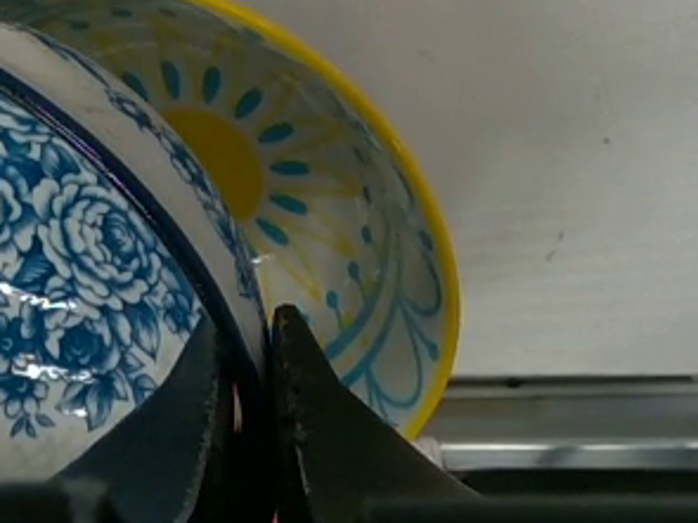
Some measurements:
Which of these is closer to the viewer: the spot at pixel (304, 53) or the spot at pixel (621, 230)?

The spot at pixel (304, 53) is closer.

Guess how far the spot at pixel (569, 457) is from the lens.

The spot at pixel (569, 457) sits about 24.5 cm away.

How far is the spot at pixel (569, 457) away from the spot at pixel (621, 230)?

6.9 cm or so.

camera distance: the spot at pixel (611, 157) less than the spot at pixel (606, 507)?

No.

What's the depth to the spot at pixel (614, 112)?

It's roughly 19.0 cm from the lens.

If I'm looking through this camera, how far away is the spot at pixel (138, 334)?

Around 16.5 cm.

